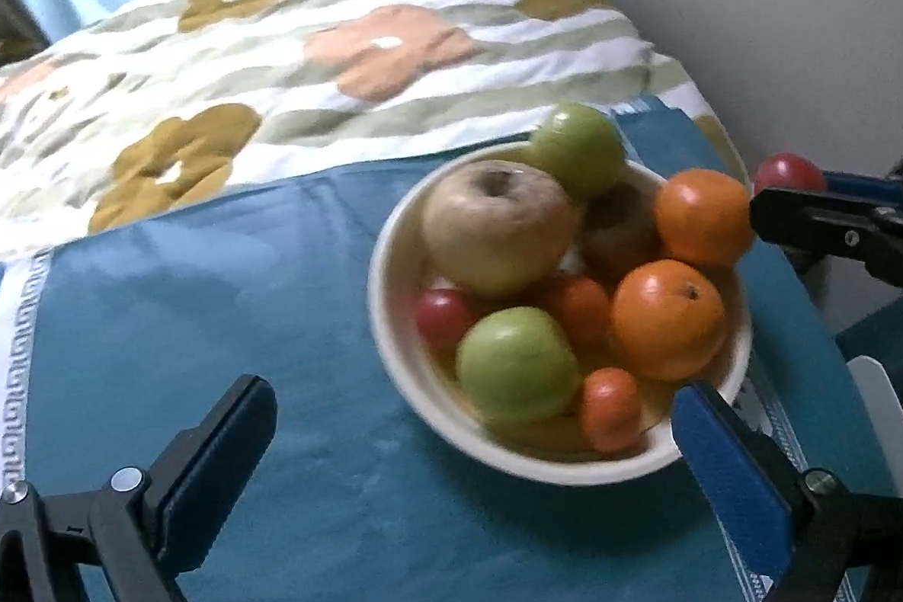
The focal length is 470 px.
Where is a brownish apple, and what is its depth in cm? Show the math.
Pixel: (499, 226)
Edge pixels: (437, 184), (555, 269)
Apparent span = √((555 − 437)² + (269 − 184)²) = 145 px
Actual span ≈ 6.8 cm
Depth = focal length × actual span ÷ apparent span = 470 × 6.8 ÷ 145 = 22.0 cm
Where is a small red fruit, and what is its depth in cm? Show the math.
Pixel: (443, 315)
Edge pixels: (424, 341), (459, 292)
Apparent span = √((459 − 424)² + (341 − 292)²) = 60 px
Actual span ≈ 2.7 cm
Depth = focal length × actual span ÷ apparent span = 470 × 2.7 ÷ 60 = 21.1 cm
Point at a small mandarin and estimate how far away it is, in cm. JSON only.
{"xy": [611, 409], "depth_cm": 17.9}
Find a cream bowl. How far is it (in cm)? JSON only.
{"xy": [396, 344], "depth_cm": 20.1}
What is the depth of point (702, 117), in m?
0.610
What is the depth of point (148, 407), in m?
0.196
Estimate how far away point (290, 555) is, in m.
0.165
